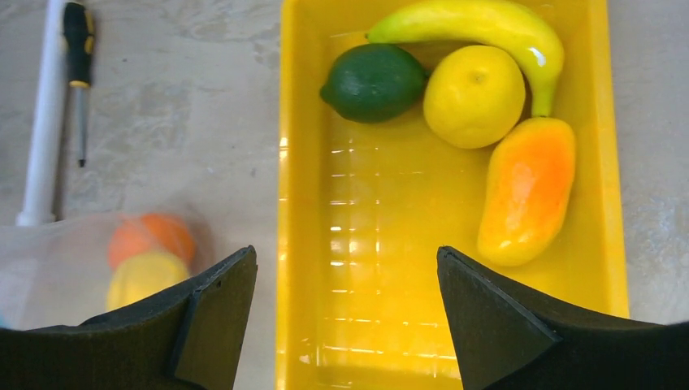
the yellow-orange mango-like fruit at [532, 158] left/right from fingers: Right: 5.3 inches.
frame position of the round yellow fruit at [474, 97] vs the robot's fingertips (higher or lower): Higher.
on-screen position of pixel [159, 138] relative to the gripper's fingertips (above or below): Above.
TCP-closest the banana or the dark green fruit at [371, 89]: The dark green fruit.
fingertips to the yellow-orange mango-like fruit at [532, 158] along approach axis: 4.5 inches.
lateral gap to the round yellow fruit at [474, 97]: Right: 3.6 inches.
